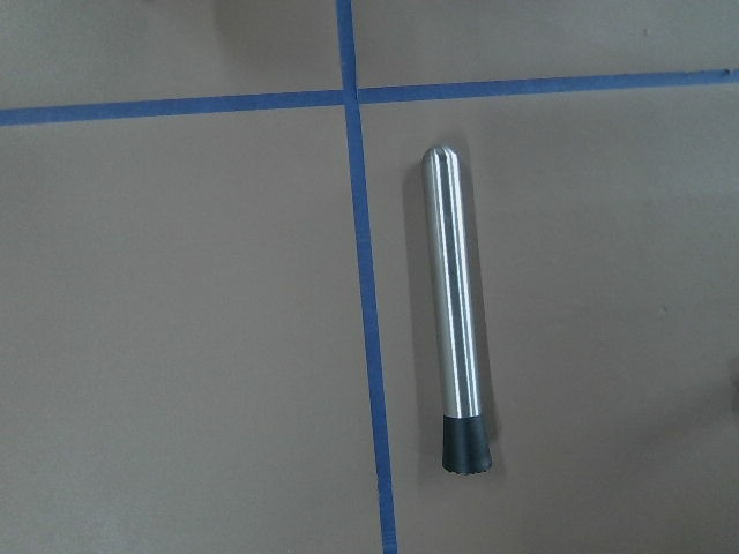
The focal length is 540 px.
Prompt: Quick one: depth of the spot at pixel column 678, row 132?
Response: 371 millimetres.

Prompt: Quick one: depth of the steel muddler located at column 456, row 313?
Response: 344 millimetres.

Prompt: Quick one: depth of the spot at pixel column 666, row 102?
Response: 369 millimetres.

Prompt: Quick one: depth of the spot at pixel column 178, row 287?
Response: 341 millimetres.

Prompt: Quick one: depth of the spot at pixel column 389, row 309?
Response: 355 millimetres.

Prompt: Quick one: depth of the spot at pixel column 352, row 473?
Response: 356 millimetres.

